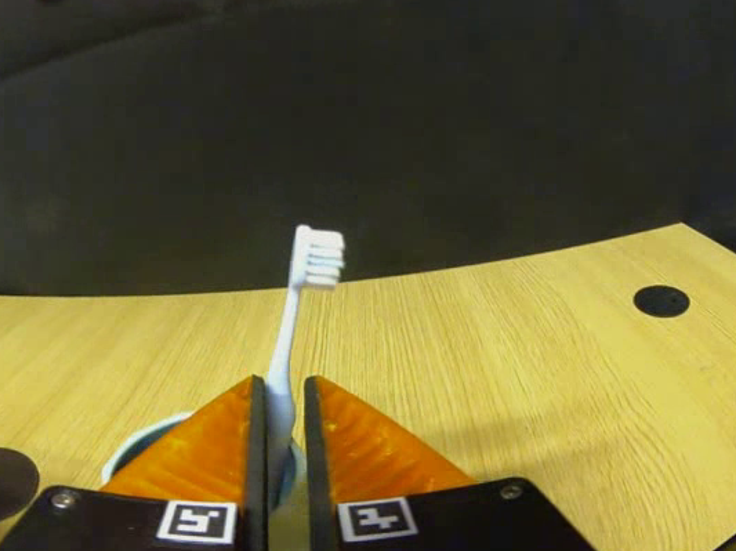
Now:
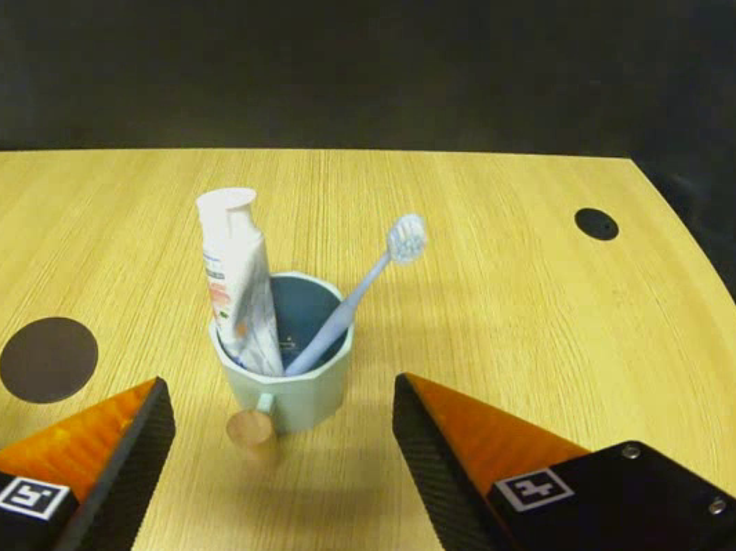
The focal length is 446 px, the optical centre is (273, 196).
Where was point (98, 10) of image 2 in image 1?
[69, 137]
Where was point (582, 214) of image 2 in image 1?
[641, 295]
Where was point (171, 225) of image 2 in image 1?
[146, 370]
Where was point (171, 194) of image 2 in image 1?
[153, 339]
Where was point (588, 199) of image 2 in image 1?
[645, 276]
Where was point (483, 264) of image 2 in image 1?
[529, 381]
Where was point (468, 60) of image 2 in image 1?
[467, 142]
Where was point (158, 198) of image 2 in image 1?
[137, 343]
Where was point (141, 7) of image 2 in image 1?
[108, 131]
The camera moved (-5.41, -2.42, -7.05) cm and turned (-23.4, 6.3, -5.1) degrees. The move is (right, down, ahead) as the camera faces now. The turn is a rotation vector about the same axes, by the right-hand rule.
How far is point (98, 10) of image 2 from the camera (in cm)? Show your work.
Match in image 1: (69, 137)
Lens distortion: too large to triangulate
Estimated depth ≈ 39.8 cm
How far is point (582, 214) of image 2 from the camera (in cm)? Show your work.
Match in image 1: (641, 295)
Lens distortion: too large to triangulate
Estimated depth ≈ 38.6 cm
